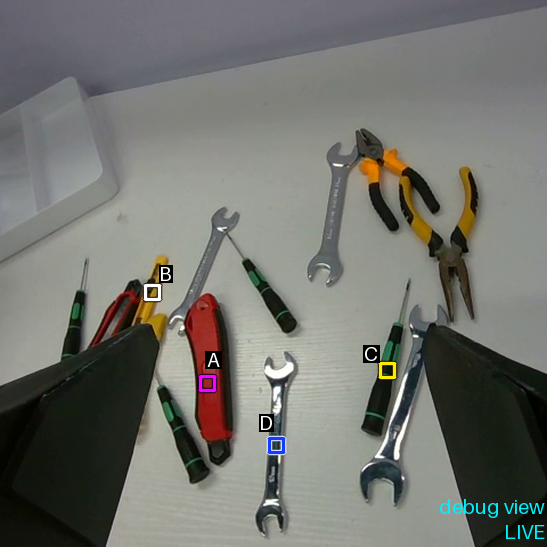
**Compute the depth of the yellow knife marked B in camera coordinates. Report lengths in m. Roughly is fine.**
0.49 m.

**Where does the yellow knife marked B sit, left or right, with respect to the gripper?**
Left.

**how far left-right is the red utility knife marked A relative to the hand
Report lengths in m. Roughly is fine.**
Left by 0.07 m.

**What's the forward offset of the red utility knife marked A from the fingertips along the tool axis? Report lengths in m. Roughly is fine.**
0.11 m.

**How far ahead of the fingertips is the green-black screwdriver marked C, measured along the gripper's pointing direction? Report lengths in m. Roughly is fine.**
0.10 m.

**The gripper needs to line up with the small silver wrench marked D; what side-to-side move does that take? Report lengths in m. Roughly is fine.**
Left by 0.01 m.

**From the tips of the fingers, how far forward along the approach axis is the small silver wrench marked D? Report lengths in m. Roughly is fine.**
0.06 m.

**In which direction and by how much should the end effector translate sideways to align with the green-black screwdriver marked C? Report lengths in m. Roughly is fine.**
Right by 0.08 m.

